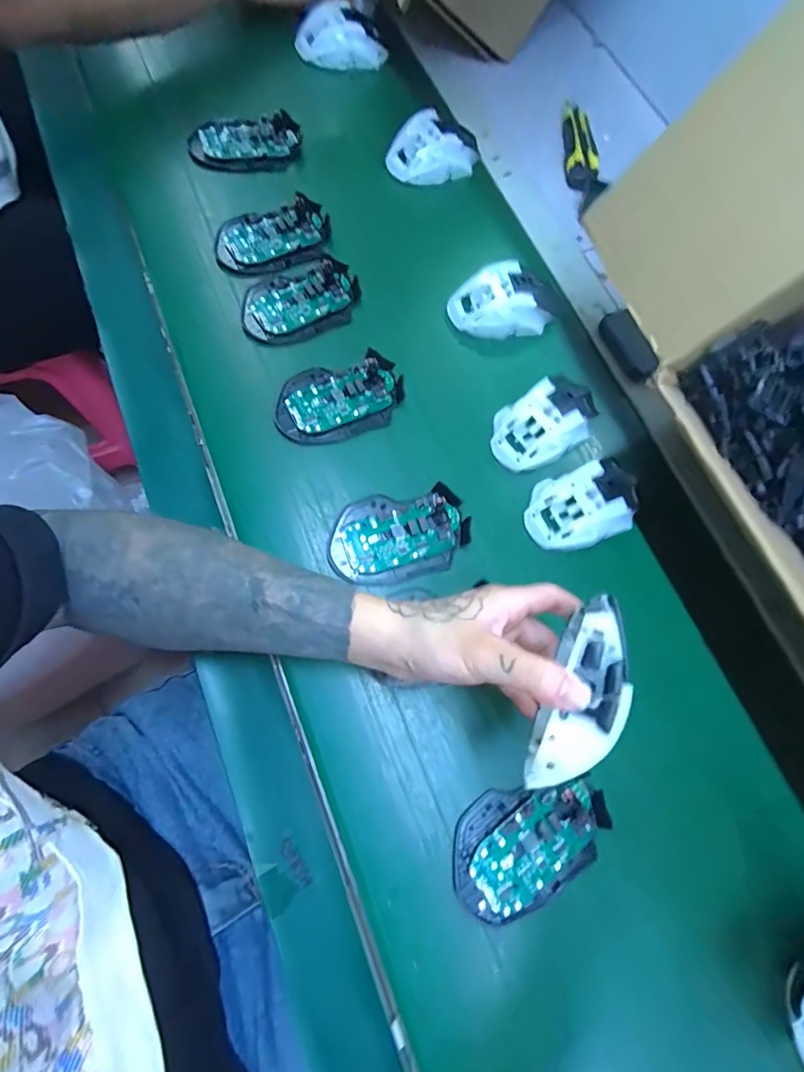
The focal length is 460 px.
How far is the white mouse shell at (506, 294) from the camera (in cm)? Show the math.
Endpoints: (448, 299), (551, 299)
True size ≈ 10.4 cm
Size in the image = 551 − 448 = 103 px
Depth = focal length × true size ÷ size in the image = 460 × 10.4 ÷ 103 = 46.4 cm
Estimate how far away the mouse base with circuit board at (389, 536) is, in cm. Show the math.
Endpoints: (327, 559), (470, 517)
True size ≈ 12.4 cm
Size in the image = √((470 − 327)² + (559 − 517)²) = 149 px
Depth = focal length × true size ÷ size in the image = 460 × 12.4 ÷ 149 = 38.3 cm
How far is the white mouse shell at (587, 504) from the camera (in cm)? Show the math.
Endpoints: (525, 529), (635, 483)
True size ≈ 10.2 cm
Size in the image = √((635 − 525)² + (529 − 483)²) = 119 px
Depth = focal length × true size ÷ size in the image = 460 × 10.2 ÷ 119 = 39.4 cm
